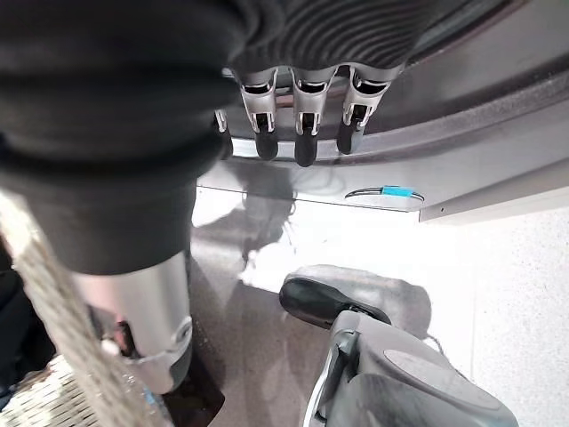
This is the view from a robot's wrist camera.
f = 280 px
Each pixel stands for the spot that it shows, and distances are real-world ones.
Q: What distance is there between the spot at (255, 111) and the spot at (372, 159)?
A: approx. 137 mm
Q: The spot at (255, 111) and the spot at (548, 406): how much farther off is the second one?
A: approx. 300 mm
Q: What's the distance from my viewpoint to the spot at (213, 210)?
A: approx. 539 mm
